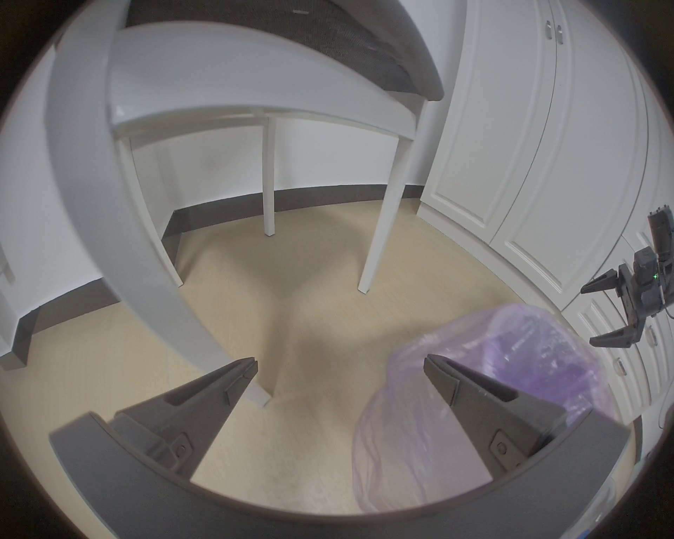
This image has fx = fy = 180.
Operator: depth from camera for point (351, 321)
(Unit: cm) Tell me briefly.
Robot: Point (351, 321) appears at a camera distance of 39.4 centimetres.
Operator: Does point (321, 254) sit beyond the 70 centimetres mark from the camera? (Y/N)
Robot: N
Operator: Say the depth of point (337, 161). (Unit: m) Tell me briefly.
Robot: The z-distance from the camera to point (337, 161) is 0.712 metres.
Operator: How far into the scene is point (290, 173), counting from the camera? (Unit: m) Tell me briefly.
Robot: Looking through the camera, point (290, 173) is about 0.651 metres away.
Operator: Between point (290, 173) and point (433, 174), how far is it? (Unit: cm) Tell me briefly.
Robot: The vector from point (433, 174) to point (290, 173) has a length of 64.6 centimetres.
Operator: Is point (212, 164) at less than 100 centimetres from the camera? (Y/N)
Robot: Y
